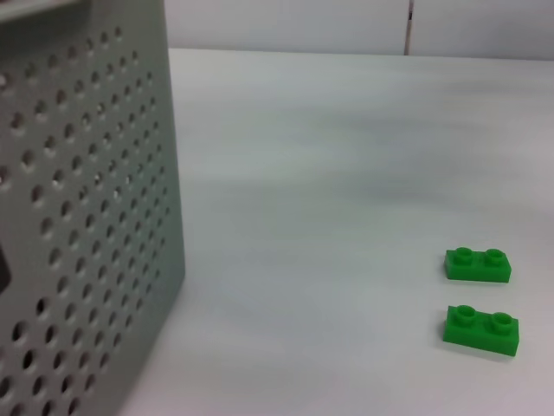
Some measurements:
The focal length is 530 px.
Question: which is deeper the spot at pixel (409,26) or the spot at pixel (69,330)
Answer: the spot at pixel (409,26)

Question: Find the depth of the spot at pixel (209,323).
Answer: about 26.3 centimetres

Question: Which is at less depth: the spot at pixel (24,279) or the spot at pixel (172,178)?
Answer: the spot at pixel (24,279)

Question: Please estimate how far the spot at pixel (209,323) lies from the spot at pixel (172,178).
Answer: about 7.6 centimetres

Question: What distance is the spot at pixel (170,225) from the camera at?
Answer: about 24.5 centimetres

